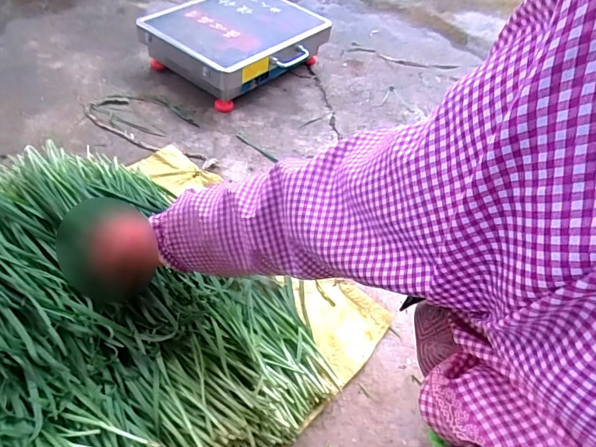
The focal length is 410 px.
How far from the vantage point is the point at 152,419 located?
0.42 m

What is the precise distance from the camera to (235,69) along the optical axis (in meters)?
0.90

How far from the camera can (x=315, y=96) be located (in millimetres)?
1080

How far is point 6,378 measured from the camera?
416 mm

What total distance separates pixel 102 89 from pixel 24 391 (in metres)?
0.75

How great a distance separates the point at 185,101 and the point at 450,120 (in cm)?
84.9

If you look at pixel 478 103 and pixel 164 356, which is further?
pixel 164 356

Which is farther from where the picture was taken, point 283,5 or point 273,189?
point 283,5

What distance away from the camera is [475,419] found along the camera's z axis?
0.25 meters

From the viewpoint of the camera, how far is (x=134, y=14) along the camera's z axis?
1.19m

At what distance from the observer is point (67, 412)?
401mm

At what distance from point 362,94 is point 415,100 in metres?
0.14

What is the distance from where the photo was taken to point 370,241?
1.017 feet

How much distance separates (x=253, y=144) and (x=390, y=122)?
372 millimetres

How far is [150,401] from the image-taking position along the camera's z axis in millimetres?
432

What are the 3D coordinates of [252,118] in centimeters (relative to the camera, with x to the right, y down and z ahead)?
(-11.1, -24.4, 97.2)

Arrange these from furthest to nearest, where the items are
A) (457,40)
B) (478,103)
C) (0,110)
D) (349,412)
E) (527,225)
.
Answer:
1. (457,40)
2. (0,110)
3. (349,412)
4. (478,103)
5. (527,225)

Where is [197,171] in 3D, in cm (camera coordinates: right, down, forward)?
(-20.5, -10.3, 81.7)

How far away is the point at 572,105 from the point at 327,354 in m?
0.53

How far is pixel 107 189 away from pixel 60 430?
0.35 m

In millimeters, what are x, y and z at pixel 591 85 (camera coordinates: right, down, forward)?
(93, -44, 144)

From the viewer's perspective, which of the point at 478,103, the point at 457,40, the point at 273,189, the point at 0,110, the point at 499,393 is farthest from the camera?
the point at 457,40

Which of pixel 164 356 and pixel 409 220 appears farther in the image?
pixel 164 356
